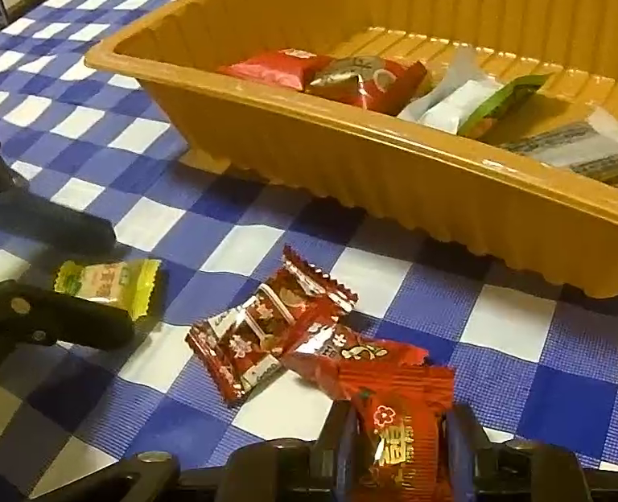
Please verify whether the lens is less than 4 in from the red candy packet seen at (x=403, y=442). no
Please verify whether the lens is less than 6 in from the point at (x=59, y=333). no
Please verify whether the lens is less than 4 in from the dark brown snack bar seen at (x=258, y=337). no
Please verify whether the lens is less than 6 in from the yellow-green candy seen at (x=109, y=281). no
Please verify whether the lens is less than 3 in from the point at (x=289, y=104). no
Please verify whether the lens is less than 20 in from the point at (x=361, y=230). yes
